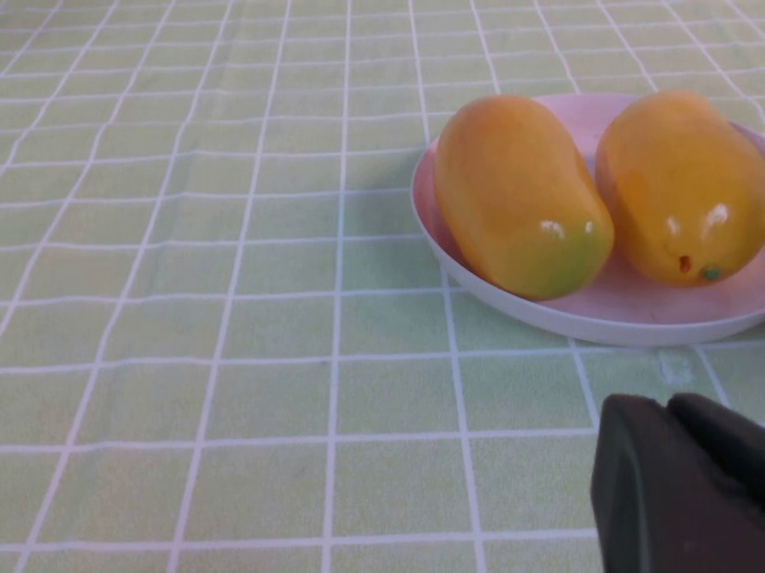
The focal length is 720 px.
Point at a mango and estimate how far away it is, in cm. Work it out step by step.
Location: (521, 208)
Opposite edges: (452, 232), (584, 166)
Size in the image = √((584 − 452)² + (232 − 166)²) = 148 px
True size ≈ 5.9 cm
Distance from the camera = focal length × true size / size in the image = 720 × 5.9 / 148 = 28.7 cm
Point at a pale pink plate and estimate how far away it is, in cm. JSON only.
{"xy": [623, 309], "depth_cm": 30.2}
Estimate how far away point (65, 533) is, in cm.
24.0
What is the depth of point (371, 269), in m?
0.332
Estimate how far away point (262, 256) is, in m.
0.344
